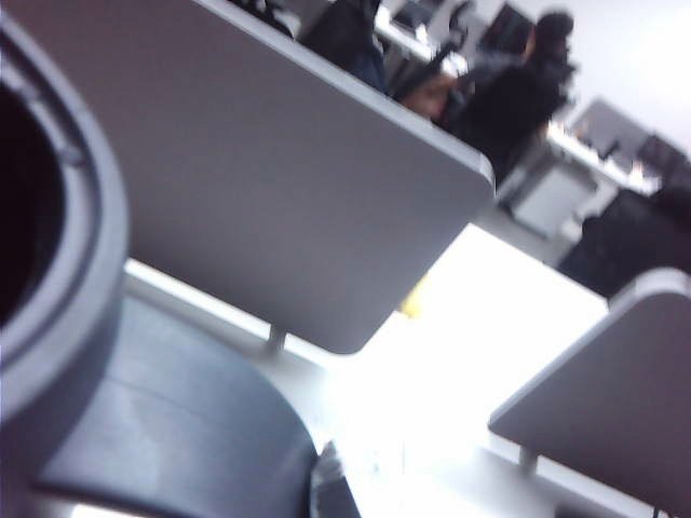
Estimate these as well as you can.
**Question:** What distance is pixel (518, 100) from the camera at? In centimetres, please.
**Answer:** roughly 273.5 cm

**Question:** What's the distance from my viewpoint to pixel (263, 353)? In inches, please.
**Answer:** roughly 24.5 in

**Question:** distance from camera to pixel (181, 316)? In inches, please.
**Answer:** roughly 23.8 in

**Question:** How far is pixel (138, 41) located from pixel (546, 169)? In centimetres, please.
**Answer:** roughly 367.0 cm

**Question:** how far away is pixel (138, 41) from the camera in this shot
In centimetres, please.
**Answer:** roughly 43.5 cm

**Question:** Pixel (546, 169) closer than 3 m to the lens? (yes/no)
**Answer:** no

